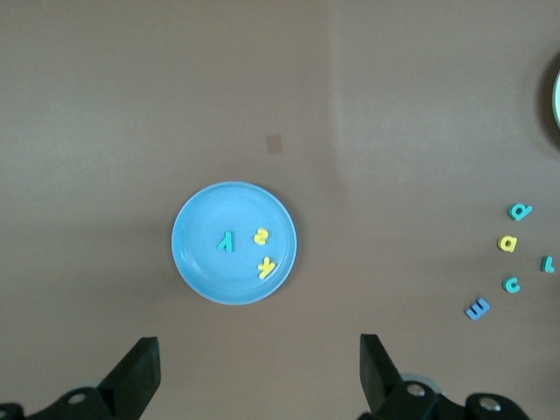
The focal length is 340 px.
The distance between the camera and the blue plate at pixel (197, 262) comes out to 556 millimeters.
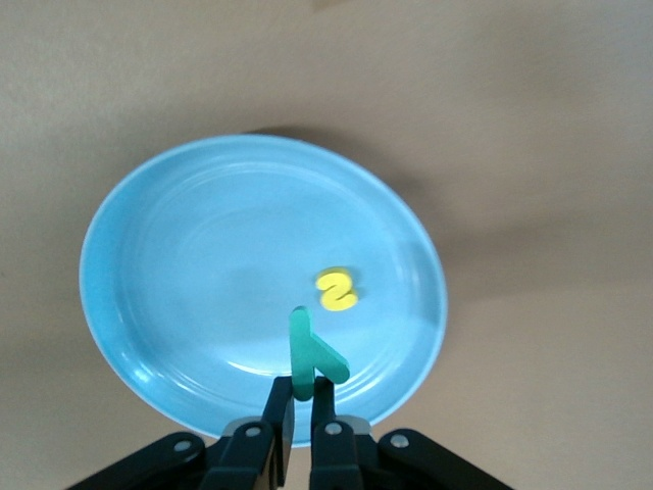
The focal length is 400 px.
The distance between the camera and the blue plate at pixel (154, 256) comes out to 221 millimeters.
